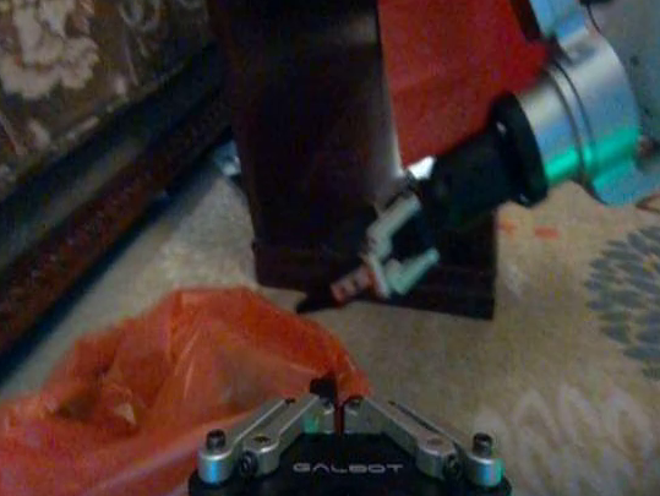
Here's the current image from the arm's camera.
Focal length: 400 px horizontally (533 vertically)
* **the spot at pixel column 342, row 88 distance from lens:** 61 cm
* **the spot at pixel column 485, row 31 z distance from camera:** 49 cm
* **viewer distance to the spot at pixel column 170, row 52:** 89 cm
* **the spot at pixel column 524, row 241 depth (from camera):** 78 cm
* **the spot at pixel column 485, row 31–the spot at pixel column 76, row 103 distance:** 65 cm
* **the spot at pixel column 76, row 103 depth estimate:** 67 cm
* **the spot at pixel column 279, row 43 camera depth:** 61 cm
